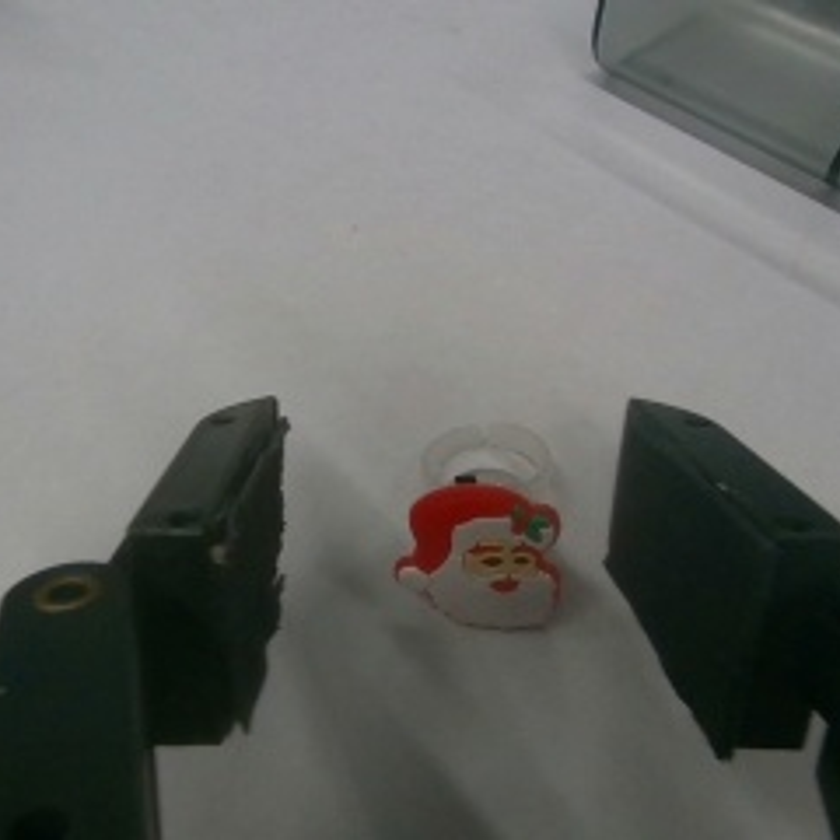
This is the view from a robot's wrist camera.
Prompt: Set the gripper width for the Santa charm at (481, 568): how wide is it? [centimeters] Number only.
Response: 2.1

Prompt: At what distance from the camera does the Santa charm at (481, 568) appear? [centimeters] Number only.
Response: 10.1

